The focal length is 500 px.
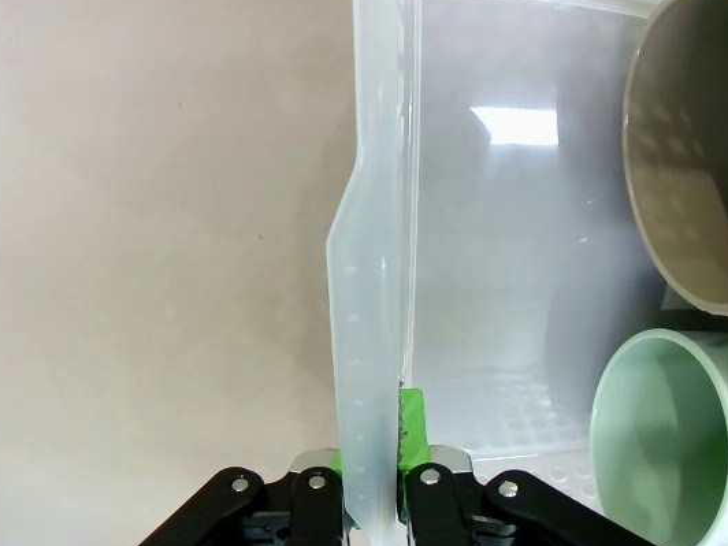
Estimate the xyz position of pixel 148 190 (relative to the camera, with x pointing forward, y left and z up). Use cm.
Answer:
(17.8, 8.4, 3.2)

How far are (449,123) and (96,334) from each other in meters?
0.177

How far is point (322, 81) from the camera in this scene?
164 mm

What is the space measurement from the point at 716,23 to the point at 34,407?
13.96 inches

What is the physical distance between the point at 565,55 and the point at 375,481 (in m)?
0.155

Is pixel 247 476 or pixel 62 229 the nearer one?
pixel 247 476

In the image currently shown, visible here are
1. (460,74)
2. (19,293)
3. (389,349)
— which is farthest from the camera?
(19,293)

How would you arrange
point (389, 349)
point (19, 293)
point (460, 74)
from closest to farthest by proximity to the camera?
1. point (389, 349)
2. point (460, 74)
3. point (19, 293)

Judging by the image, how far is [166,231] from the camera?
185 mm

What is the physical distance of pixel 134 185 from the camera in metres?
0.177

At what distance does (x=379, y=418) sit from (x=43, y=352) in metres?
0.194

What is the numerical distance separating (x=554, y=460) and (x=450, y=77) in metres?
0.184

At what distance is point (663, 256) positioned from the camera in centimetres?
15.2

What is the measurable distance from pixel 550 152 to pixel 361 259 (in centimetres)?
11.2

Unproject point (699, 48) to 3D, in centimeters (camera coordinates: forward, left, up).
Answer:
(13.4, -11.8, 7.9)

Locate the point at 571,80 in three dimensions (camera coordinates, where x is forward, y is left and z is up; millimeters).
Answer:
(163, -76, 71)

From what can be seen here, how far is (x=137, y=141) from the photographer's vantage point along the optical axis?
0.560ft

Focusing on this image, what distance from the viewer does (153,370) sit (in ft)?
0.688

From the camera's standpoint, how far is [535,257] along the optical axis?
186mm

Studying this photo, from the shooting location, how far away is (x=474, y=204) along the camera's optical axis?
17.9cm

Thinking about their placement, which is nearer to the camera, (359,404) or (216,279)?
(359,404)

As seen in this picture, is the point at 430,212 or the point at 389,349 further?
the point at 430,212

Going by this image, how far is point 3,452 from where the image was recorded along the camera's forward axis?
0.243 metres
